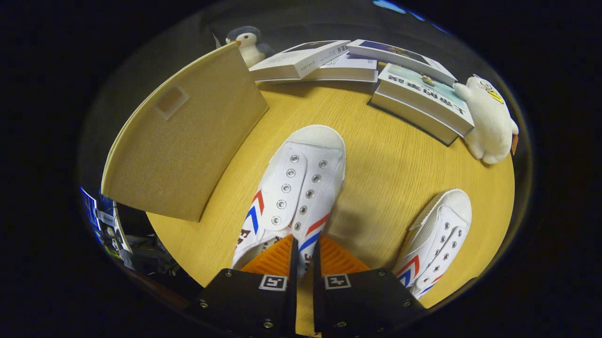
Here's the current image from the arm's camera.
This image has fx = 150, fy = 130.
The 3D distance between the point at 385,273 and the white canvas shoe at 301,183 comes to 0.110 metres.
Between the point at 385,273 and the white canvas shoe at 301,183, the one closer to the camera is the point at 385,273.
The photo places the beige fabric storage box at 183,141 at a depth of 0.137 metres.
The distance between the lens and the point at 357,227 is 0.167 metres.
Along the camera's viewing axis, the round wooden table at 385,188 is 0.179 metres out.
